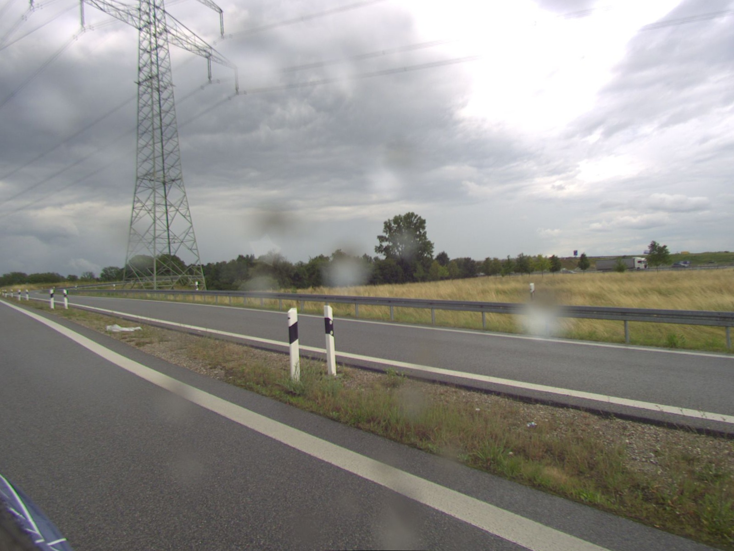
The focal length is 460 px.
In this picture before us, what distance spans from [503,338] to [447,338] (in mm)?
1381

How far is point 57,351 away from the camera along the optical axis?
400 inches

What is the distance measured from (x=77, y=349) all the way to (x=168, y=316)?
8.99 meters

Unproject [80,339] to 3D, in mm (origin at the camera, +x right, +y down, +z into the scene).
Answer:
(-7244, 1583, 11868)

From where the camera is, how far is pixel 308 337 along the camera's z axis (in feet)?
37.4

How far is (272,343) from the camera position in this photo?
10.4m

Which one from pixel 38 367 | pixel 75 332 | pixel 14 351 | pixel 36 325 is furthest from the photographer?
pixel 36 325

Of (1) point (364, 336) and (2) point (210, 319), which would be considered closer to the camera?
(1) point (364, 336)

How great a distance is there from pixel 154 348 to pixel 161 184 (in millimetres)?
78834

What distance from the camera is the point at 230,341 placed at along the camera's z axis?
34.3 ft

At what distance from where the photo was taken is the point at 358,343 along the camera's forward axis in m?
10.4

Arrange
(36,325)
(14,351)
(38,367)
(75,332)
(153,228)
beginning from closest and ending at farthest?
(38,367) → (14,351) → (75,332) → (36,325) → (153,228)

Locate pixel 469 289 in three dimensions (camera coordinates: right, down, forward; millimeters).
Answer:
(9350, 1284, 41380)

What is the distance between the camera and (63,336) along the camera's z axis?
12.5 metres

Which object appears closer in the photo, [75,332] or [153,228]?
[75,332]

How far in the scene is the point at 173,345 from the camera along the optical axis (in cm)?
1080

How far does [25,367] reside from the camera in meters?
8.33

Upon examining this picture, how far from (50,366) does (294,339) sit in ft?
15.6

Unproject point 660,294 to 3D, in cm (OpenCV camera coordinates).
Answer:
(1773, 111, 2703)

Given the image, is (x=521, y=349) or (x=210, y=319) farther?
(x=210, y=319)

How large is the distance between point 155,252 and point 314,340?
247 feet

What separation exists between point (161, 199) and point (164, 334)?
75.6 meters

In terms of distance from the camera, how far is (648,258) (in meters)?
77.5
